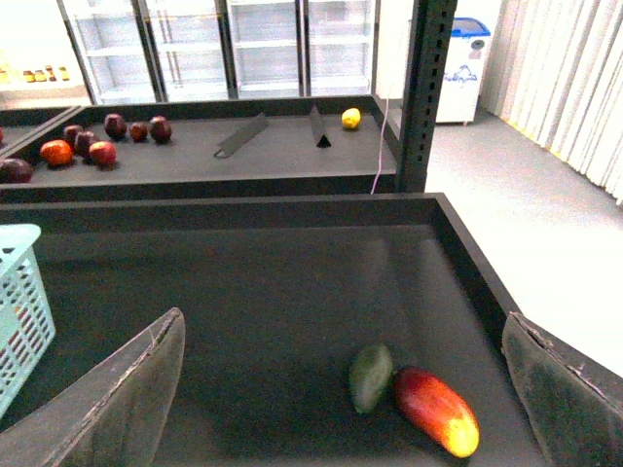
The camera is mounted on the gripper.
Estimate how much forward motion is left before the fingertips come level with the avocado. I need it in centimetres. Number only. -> 26.6
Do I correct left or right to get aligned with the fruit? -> right
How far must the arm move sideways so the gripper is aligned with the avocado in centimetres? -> 6.6 to the right
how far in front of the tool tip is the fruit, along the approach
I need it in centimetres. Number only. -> 21.9
